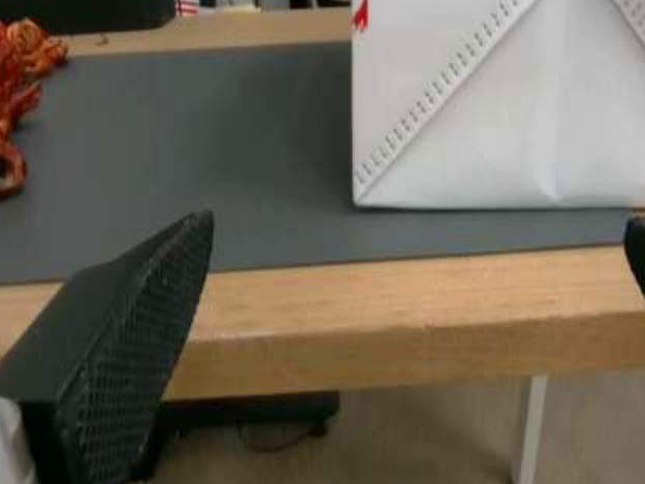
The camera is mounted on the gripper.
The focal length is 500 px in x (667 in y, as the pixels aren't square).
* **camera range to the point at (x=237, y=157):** 0.331 metres
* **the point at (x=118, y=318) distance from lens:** 0.084 metres
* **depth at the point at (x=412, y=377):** 0.198 metres
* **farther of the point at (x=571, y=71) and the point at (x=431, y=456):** the point at (x=431, y=456)
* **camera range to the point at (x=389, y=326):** 0.193 metres
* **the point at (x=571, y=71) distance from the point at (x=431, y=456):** 1.133 metres
